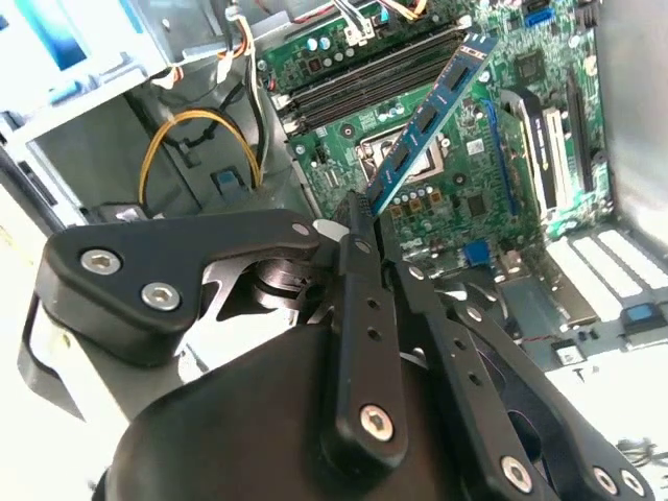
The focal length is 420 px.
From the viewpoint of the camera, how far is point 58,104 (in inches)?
7.80

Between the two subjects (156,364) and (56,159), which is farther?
(56,159)

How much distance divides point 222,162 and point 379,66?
0.522 ft

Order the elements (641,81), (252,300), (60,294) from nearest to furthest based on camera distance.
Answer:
1. (60,294)
2. (252,300)
3. (641,81)

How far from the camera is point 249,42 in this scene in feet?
0.987

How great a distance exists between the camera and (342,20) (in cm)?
30.1

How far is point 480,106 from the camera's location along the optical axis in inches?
12.91

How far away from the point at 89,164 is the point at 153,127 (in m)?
0.112

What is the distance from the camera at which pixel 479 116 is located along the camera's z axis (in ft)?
1.081

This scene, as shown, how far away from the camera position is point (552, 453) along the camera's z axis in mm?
87

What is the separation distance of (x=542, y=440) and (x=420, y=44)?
0.283m

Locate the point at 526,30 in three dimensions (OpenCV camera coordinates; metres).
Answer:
(0.142, -0.159, 0.300)

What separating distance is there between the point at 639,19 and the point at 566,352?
0.213 metres

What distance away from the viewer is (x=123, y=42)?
0.177 meters

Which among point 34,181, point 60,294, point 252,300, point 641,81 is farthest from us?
point 641,81

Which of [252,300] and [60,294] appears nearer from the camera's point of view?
[60,294]

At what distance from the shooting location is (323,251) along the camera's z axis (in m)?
0.126

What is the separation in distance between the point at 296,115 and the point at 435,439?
0.293 metres

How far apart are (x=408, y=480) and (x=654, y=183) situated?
0.333 metres

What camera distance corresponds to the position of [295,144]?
0.352 meters

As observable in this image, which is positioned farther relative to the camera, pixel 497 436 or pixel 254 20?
pixel 254 20

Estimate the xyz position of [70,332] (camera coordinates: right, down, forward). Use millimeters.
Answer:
(-47, 15, 73)

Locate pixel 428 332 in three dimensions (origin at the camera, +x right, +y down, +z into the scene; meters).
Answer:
(0.022, 0.020, 0.097)
